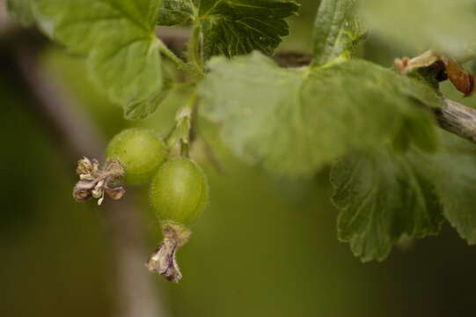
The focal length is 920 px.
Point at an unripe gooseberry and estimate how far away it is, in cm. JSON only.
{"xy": [179, 191], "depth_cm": 13.2}
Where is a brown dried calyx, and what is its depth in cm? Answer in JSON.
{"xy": [446, 66], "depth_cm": 13.8}
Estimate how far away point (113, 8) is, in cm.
12.5
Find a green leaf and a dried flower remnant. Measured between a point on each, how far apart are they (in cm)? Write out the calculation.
Green leaf: pixel (310, 110), depth ≈ 11.9 cm
Dried flower remnant: pixel (169, 251), depth ≈ 13.4 cm
Offset across the image ≈ 2.8 cm
Depth offset = 13.4 - 11.9 = 1.5 cm
Total distance = sqrt(offset across the image^2 + depth offset^2) = sqrt(2.8^2 + 1.5^2) = 3.2 cm
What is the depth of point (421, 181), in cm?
14.2
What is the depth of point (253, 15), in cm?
13.7
